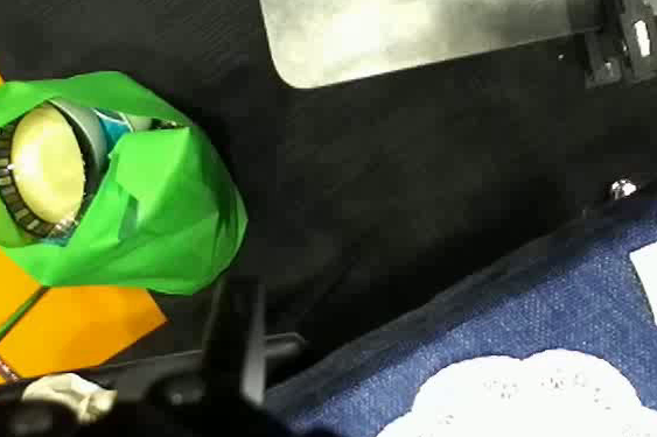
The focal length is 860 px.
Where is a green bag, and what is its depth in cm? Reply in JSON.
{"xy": [161, 198], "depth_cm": 107.0}
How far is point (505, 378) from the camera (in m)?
0.605
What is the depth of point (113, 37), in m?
1.333
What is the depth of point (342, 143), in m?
1.316
